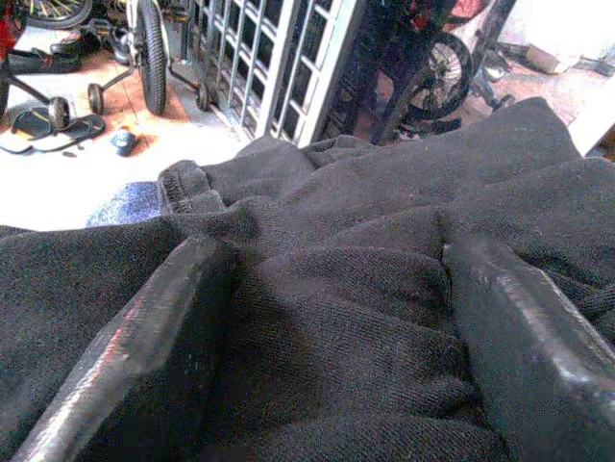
**For this image, determine the depth of the spot at pixel [342, 176]. In mm, please. No need to be exact. Number only.**
142

**Estimate how far from the lens the spot at pixel [329, 198] is. In mm, please. No need to be exact. Number only.**
130

**At what distance from the camera does the black garment located at [365, 220] appear (mm)? No need to be exact. Number only.**
118

**I'd like the distance from the camera to the spot at pixel [91, 167]. In mm, please. No need to be exact. Number only.**
1140

**Please determine how far apart the black garment located at [365, 220] and the spot at pixel [511, 202] are. In mm, please. No need to be exact. Number only.**
43

